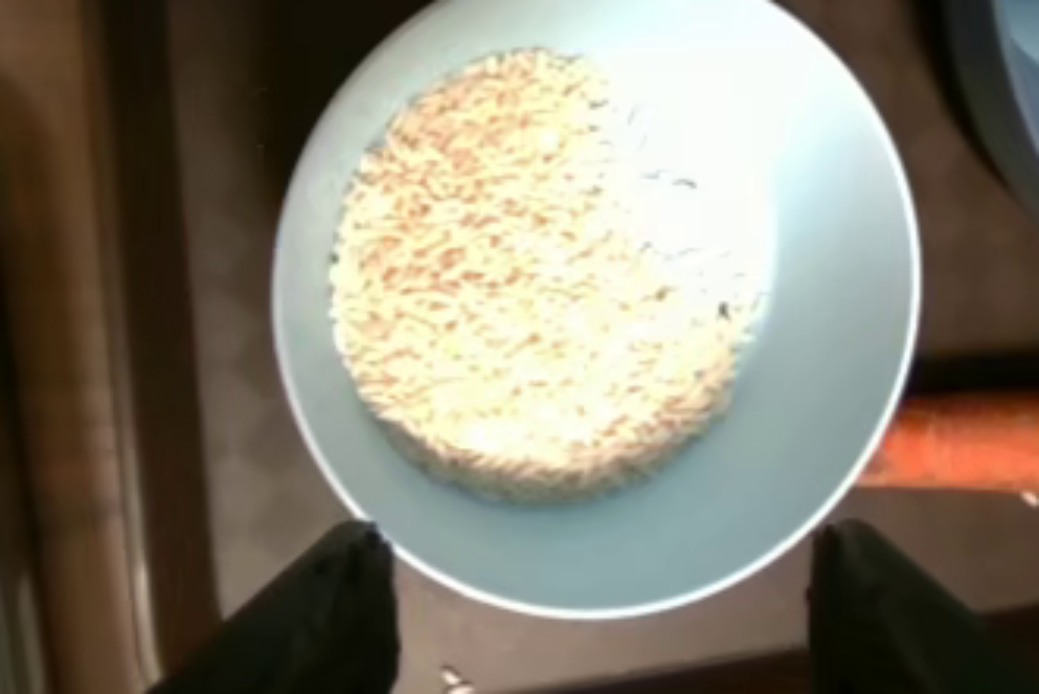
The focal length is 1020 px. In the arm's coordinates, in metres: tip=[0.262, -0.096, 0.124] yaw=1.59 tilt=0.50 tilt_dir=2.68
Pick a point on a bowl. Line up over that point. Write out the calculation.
Bowl: at (714, 58)
Going straight down, the gripper lands at: (443, 366)
Offset right in the image ~ 0.053 m
Offset up in the image ~ 0.064 m
Image right, in the arm's axes = (cos(yaw), sin(yaw)) = (cos(1.59), sin(1.59)) = (-0.019, 1.000)
Image up, in the arm's axes = (-sin(yaw), cos(yaw)) = (-1.000, -0.019)
Move = offset right * image right + offset up * image up = 0.053 * (-0.019, 1.000) + 0.064 * (-1.000, -0.019) = (-0.065, 0.052) m
New position = tip + move = (0.262, -0.096) + (-0.065, 0.052) = (0.197, -0.044) m
Distance to move = sqrt((-0.065)**2 + 0.052**2) = 0.083 m
Lined up before moving (within 0.02 m)? 0.083 >= 0.02, so no
